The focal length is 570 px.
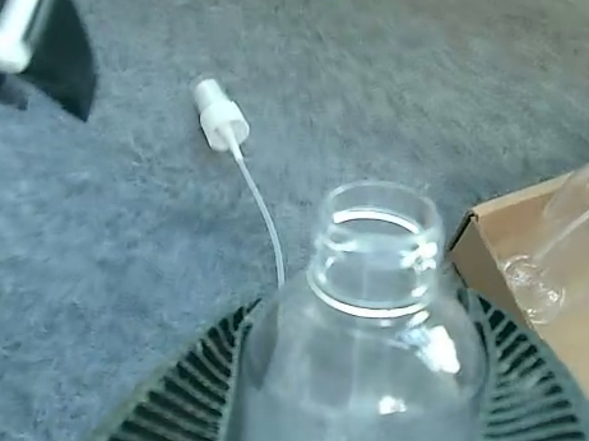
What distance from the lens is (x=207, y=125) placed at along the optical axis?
31.2 centimetres

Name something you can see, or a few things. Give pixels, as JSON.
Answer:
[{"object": "clear bottle", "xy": [366, 337]}]

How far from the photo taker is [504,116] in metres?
0.338

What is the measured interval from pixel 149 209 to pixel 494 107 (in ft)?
0.687

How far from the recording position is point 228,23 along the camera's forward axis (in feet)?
1.219

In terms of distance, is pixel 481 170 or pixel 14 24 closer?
pixel 14 24

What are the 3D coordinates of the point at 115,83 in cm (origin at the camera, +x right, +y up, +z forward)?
(-10.3, 8.0, 34.3)

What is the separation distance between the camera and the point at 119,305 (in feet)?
0.904

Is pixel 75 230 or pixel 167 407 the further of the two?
pixel 75 230

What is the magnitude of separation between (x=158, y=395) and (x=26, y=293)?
0.208 m

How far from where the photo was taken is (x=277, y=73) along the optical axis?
13.83 inches

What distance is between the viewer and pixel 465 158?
0.322 meters

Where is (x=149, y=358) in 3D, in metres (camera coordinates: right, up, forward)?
(-0.063, -0.061, 0.264)

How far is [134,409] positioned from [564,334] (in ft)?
0.773

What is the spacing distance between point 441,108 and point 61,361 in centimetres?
24.1

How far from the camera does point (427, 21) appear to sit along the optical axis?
378 mm

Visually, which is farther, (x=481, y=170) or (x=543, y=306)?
(x=481, y=170)

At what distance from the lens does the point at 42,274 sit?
282 mm
